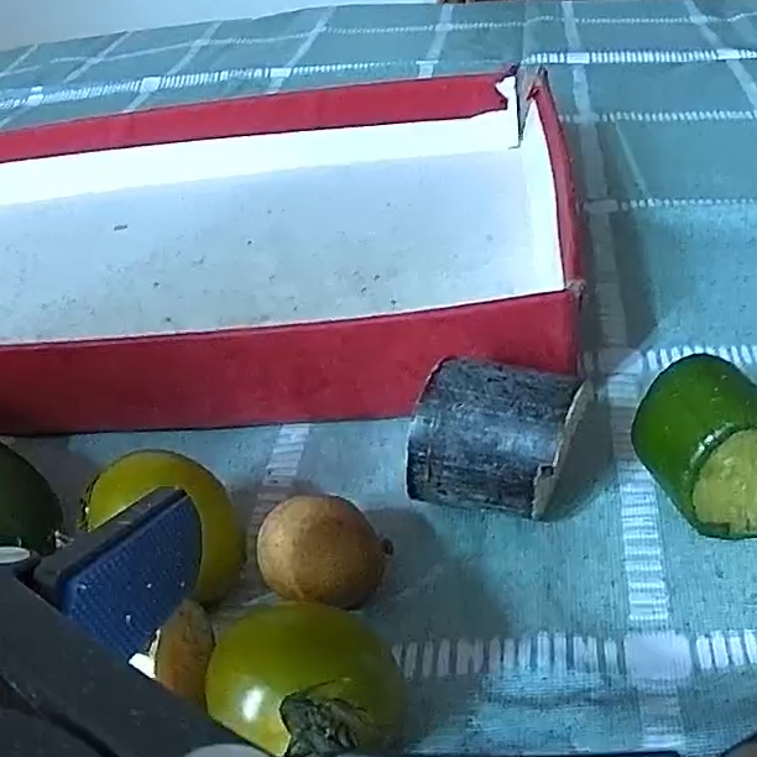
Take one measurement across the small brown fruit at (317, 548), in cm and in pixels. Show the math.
Real size ~ 2.6 cm
Opposite edges: (258, 540), (385, 558)
Size in the image = sqrt((385 - 258)**2 + (558 - 540)**2) = 128 px
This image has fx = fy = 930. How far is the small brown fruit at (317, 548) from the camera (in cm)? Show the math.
Distance from the camera = focal length * real size / size in the image = 930 * 2.6 / 128 = 18.9 cm
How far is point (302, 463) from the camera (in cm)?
23.0
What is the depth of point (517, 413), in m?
0.193
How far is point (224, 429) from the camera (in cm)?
24.4
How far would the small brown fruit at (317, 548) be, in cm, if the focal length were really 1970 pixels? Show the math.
Distance from the camera = focal length * real size / size in the image = 1970 * 2.6 / 128 = 40.0 cm
